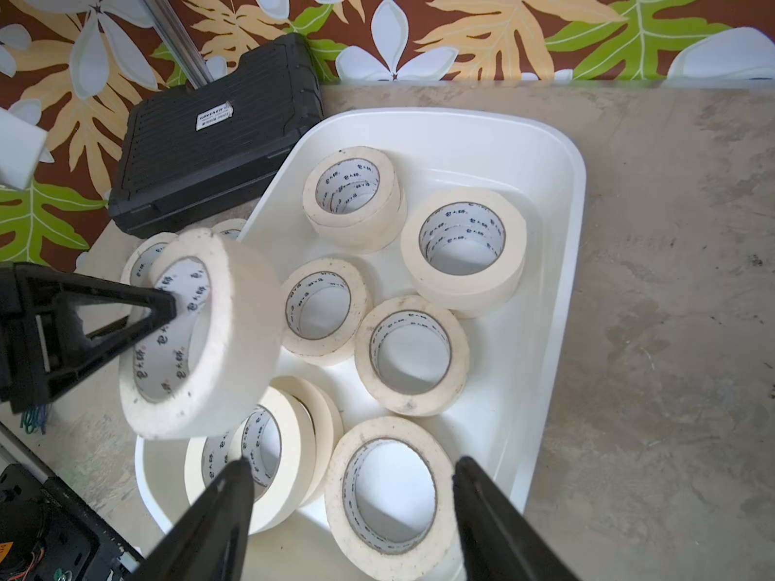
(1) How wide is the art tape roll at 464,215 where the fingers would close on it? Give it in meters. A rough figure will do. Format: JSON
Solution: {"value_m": 0.12}
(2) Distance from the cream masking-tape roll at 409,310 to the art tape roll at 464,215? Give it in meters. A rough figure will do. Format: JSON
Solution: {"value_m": 0.11}
